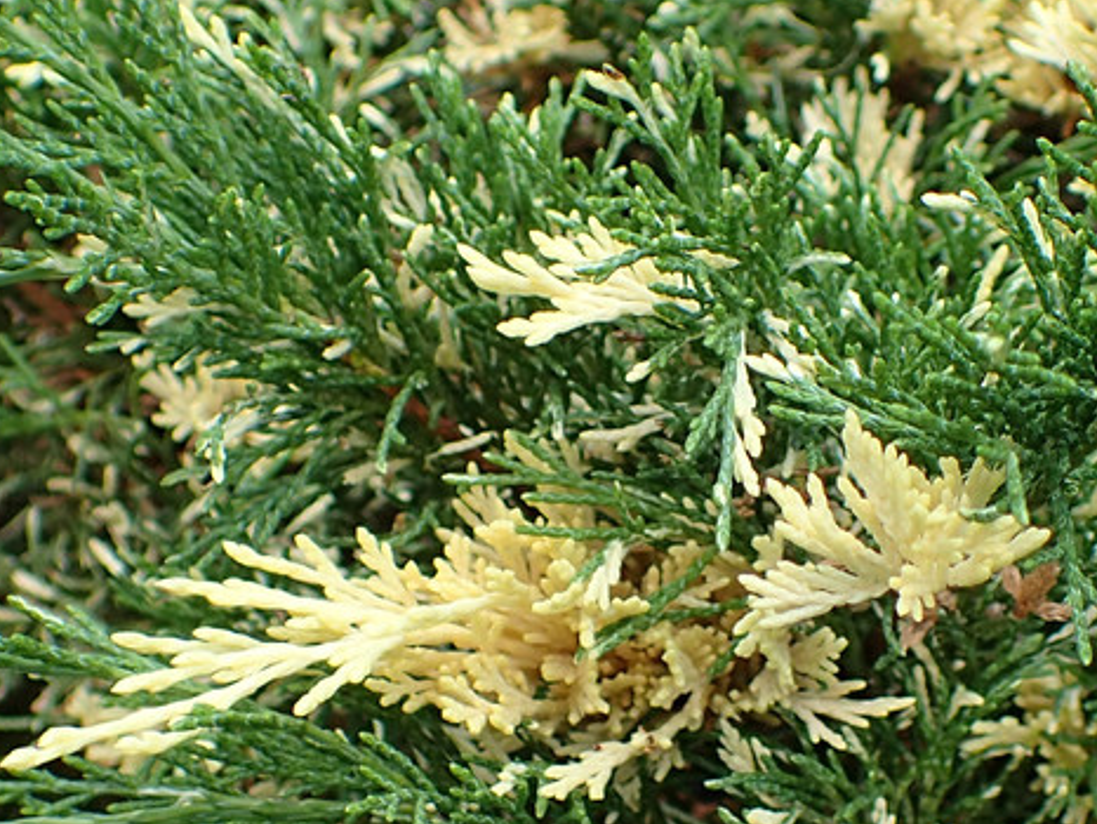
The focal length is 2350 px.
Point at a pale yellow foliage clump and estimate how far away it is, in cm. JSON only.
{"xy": [577, 625], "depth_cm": 31.4}
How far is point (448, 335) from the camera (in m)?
0.336
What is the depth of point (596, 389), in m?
0.333
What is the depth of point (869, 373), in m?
0.298
